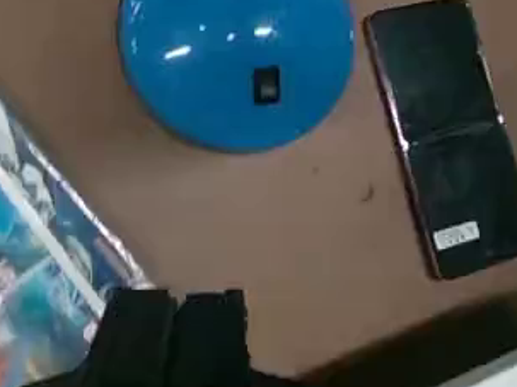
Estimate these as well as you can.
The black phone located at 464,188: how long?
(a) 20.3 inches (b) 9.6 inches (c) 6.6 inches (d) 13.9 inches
c
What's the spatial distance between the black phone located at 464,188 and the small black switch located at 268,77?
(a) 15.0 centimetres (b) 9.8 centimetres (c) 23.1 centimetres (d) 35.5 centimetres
a
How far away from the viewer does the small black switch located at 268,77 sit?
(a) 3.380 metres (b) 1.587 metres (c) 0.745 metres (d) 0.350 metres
d
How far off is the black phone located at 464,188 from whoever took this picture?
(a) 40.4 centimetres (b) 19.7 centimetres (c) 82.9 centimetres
a
